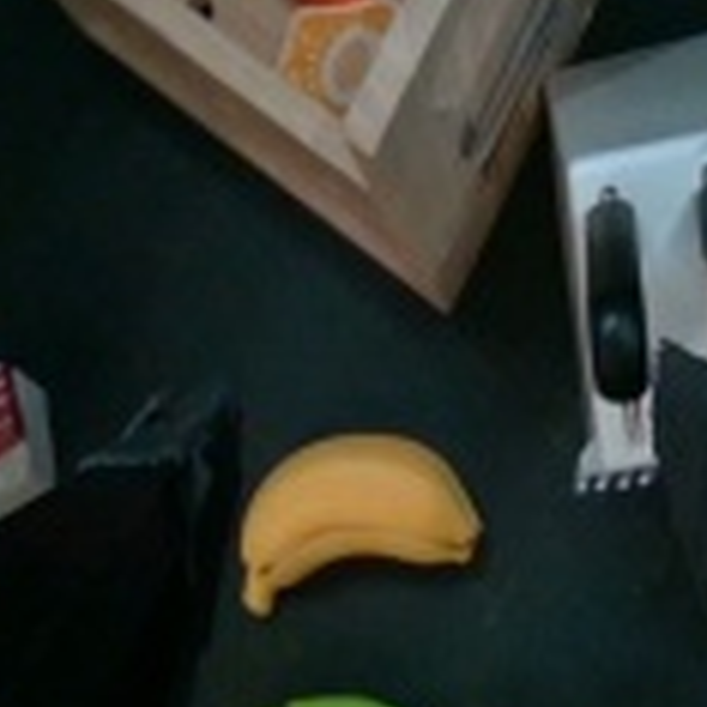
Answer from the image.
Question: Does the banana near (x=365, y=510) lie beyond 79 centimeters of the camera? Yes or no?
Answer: no

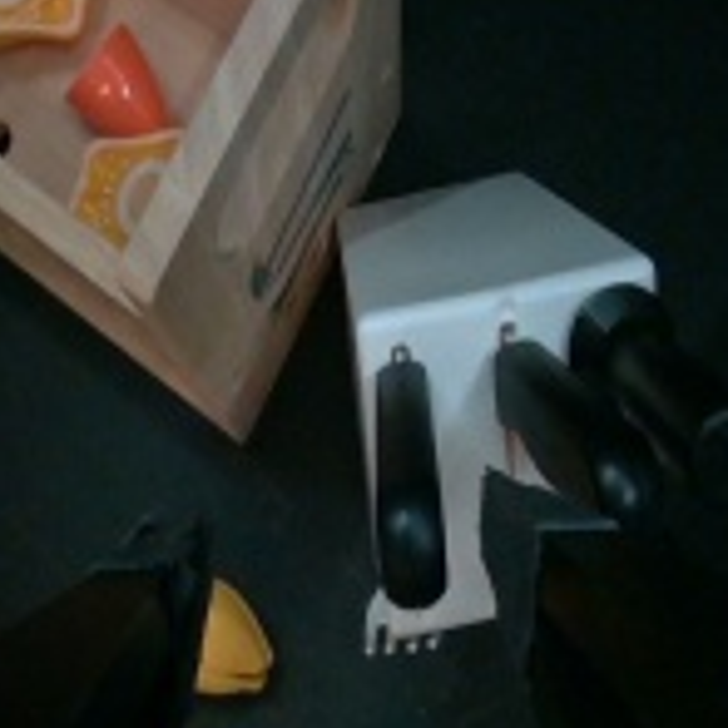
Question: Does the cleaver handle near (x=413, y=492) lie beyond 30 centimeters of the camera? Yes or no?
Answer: no

